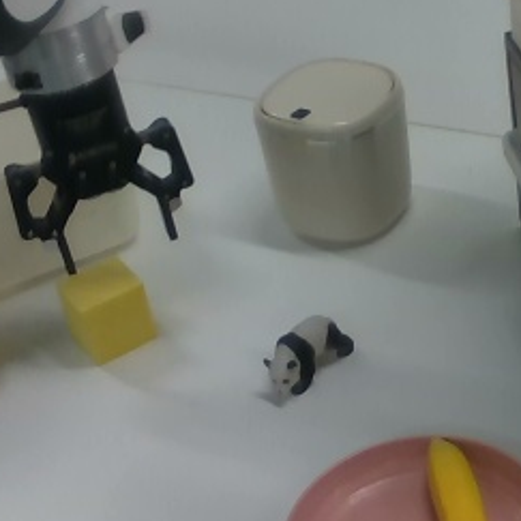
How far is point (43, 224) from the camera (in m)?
1.082
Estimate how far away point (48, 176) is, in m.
1.063
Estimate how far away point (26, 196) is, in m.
1.060
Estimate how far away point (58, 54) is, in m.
0.994
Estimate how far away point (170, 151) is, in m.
1.090
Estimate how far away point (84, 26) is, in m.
1.000
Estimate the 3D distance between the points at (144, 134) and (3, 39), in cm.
19.9
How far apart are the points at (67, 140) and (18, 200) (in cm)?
7.2
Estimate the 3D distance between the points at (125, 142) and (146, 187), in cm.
4.3
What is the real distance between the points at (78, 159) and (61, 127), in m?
0.046
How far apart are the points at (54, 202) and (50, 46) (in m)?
0.155
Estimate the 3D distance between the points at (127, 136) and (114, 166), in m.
0.027
